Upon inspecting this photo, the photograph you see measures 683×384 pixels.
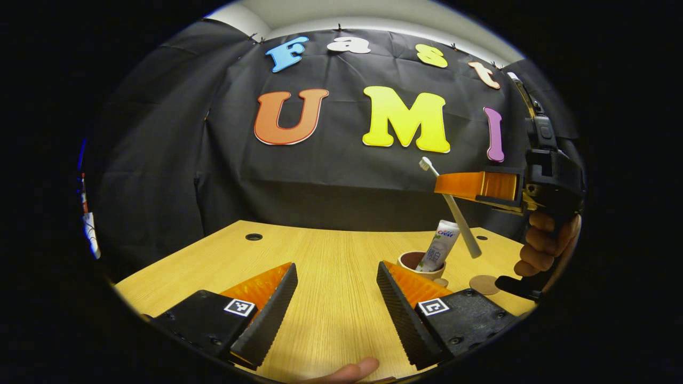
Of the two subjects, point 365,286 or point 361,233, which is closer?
point 365,286

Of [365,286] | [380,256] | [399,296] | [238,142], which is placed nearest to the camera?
[399,296]

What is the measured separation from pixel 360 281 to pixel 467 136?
69.5cm

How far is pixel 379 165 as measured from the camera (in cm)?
56.2

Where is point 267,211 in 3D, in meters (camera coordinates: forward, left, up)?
(0.579, 0.263, -0.065)

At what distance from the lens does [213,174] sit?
526 millimetres

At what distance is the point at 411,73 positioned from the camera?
1.653 ft

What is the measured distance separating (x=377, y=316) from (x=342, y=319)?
0.050m

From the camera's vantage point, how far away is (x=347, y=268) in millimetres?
326

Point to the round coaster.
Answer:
(485, 285)

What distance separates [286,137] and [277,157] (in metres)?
0.085

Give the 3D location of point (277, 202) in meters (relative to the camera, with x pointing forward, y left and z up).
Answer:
(0.577, 0.221, -0.027)

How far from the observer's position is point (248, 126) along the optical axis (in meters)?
0.537

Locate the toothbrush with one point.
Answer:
(457, 215)

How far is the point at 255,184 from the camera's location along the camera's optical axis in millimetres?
560

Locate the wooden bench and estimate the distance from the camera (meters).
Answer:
[330, 256], 0.374 meters

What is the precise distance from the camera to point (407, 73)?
1.659ft

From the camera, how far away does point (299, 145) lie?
1.845 feet

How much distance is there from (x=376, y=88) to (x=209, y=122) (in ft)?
2.272

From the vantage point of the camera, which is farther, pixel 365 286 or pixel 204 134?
pixel 204 134

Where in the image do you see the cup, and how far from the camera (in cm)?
[414, 260], 24.8 cm

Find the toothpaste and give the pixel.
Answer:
[442, 246]
